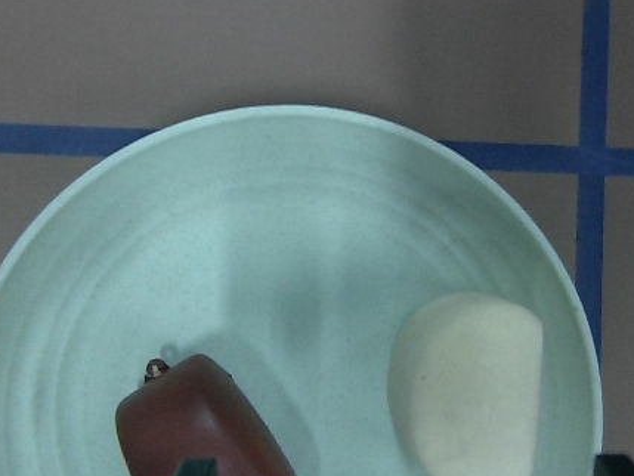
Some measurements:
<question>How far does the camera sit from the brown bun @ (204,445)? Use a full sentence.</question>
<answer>The camera's distance to the brown bun @ (204,445) comes out to 0.200 m.</answer>
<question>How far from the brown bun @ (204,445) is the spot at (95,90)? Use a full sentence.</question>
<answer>From the spot at (95,90) to the brown bun @ (204,445) it is 0.121 m.</answer>
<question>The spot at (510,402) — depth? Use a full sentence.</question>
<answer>The distance from the camera to the spot at (510,402) is 0.209 m.</answer>
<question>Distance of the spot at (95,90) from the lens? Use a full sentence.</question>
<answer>The range from the camera to the spot at (95,90) is 0.232 m.</answer>
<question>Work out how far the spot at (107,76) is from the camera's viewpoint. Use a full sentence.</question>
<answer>In camera coordinates, the spot at (107,76) has a depth of 0.232 m.</answer>
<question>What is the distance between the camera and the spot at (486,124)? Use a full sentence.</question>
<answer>The z-distance from the camera to the spot at (486,124) is 0.238 m.</answer>
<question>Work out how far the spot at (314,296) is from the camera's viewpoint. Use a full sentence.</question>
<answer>The range from the camera to the spot at (314,296) is 0.234 m.</answer>
